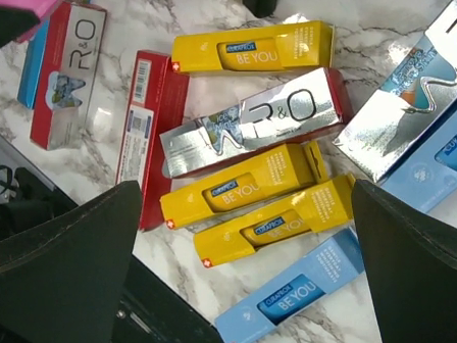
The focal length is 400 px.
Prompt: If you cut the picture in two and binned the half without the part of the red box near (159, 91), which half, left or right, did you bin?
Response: right

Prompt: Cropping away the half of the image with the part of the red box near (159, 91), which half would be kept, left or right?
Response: right

